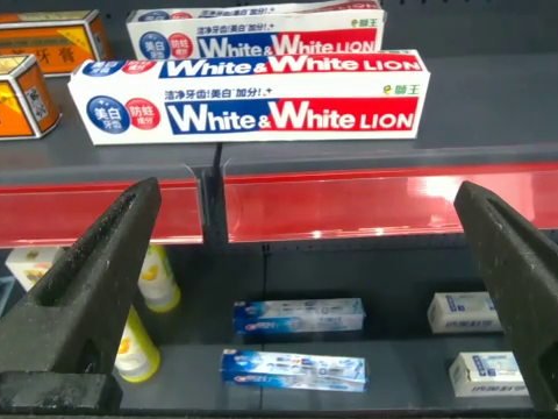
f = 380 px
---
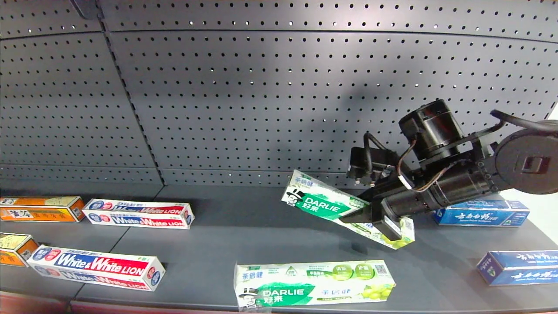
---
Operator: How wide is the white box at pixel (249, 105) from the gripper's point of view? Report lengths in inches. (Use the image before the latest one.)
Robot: 1.9 in
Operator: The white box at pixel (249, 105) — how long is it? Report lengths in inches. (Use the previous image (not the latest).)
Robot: 8.2 in
